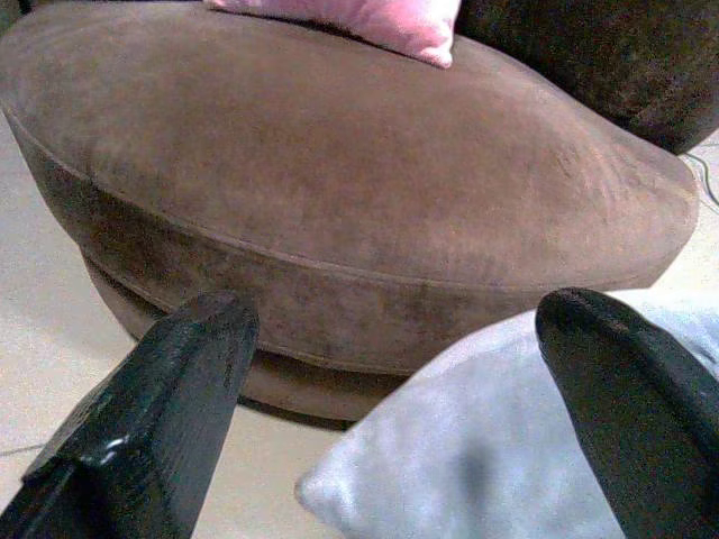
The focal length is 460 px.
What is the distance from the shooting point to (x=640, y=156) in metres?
0.50

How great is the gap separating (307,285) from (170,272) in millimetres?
135

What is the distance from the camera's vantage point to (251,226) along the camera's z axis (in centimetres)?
35.0

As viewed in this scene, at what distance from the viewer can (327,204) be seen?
34.8cm

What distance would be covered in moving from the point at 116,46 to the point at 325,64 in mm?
196

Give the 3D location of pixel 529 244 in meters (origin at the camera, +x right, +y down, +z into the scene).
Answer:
(0.134, -0.022, 0.370)

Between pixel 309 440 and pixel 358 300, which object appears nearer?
pixel 358 300

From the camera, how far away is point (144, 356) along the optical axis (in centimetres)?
6.9

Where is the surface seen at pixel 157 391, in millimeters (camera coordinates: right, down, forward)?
(-28, 16, 63)

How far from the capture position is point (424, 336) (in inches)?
15.82

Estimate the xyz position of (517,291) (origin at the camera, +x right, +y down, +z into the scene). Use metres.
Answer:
(0.124, 0.016, 0.372)

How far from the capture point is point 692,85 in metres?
0.50

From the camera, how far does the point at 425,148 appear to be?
388mm

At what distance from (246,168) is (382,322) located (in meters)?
0.17

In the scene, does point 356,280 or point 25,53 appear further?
point 25,53

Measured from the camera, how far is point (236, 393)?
9.3 cm

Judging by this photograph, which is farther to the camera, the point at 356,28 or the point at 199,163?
the point at 356,28

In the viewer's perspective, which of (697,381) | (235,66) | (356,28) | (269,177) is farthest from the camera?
(356,28)

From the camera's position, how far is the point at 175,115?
37.5 cm

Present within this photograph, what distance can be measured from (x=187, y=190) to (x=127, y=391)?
1.041 ft

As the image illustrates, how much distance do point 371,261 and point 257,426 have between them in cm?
35.3

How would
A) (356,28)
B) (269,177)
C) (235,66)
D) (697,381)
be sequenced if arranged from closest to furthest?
(697,381), (269,177), (235,66), (356,28)
